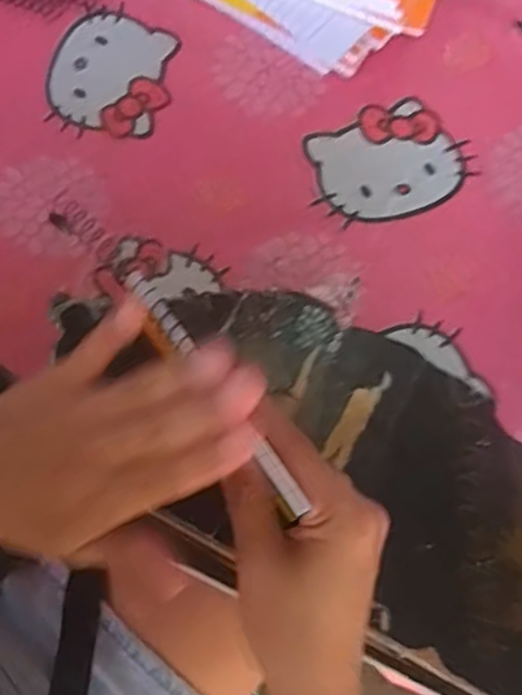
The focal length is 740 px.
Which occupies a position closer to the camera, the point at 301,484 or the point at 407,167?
the point at 301,484

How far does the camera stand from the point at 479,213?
0.454 metres

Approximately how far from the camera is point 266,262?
43.2 centimetres

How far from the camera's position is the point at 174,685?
45.6 centimetres

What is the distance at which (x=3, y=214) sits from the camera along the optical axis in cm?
42.4

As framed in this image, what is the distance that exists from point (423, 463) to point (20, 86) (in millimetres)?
321

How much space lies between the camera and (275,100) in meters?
0.467

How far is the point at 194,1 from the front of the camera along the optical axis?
18.92 inches

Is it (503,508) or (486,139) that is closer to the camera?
(503,508)

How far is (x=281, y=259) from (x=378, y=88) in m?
0.124

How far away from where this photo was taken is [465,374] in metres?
0.421

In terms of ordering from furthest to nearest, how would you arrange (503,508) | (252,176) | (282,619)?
(252,176), (503,508), (282,619)

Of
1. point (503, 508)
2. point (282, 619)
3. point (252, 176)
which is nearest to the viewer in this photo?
point (282, 619)

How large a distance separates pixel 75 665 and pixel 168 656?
0.198 ft

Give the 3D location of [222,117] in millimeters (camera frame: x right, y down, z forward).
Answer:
(-25, -134, 459)

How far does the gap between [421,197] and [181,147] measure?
14.1 cm

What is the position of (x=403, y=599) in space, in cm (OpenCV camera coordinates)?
(7.1, 12.9, 37.8)

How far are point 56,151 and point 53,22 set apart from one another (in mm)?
87

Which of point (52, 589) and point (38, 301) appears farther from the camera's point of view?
point (52, 589)

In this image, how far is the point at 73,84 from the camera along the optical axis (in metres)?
0.457

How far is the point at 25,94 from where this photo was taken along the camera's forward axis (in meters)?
0.450

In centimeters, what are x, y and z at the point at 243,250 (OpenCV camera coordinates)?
(-1.2, -5.3, 43.2)

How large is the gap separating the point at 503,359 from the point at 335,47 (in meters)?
0.194
